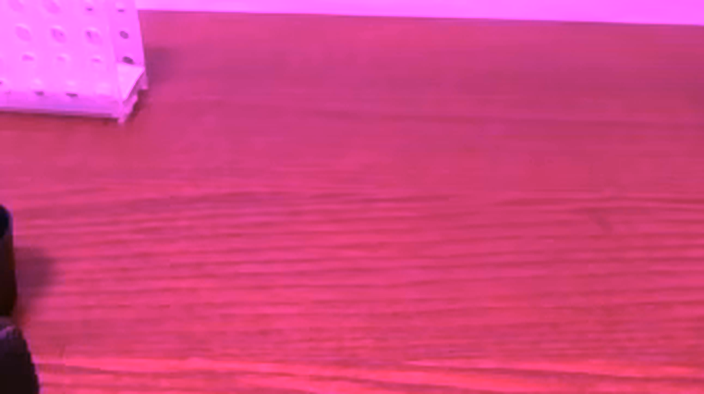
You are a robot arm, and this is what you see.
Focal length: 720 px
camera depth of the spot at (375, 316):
33.8 cm.
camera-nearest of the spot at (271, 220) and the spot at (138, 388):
The spot at (138, 388).
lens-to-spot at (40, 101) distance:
47.1 cm.
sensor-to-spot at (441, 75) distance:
53.2 cm.
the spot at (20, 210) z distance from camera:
39.8 cm.
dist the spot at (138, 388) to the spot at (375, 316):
10.8 cm.
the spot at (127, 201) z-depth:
40.6 cm.
